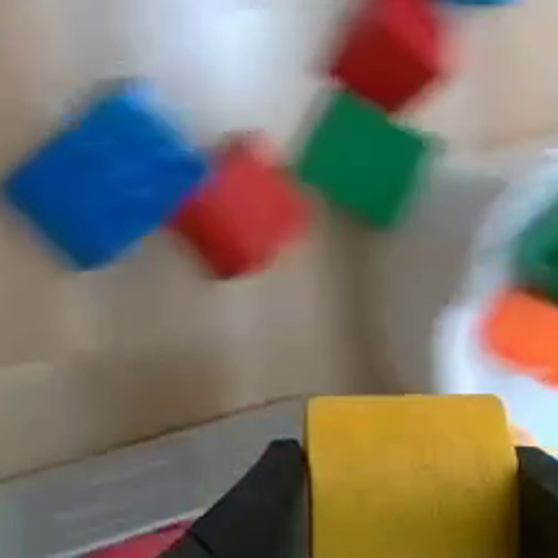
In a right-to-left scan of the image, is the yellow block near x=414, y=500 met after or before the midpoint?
before
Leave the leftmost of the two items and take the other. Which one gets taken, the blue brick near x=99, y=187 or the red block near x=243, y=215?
the red block
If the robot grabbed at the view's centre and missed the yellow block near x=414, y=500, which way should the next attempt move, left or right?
right
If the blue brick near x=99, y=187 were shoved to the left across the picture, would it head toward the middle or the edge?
the edge
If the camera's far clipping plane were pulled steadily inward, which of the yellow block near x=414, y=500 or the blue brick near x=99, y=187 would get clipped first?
the blue brick
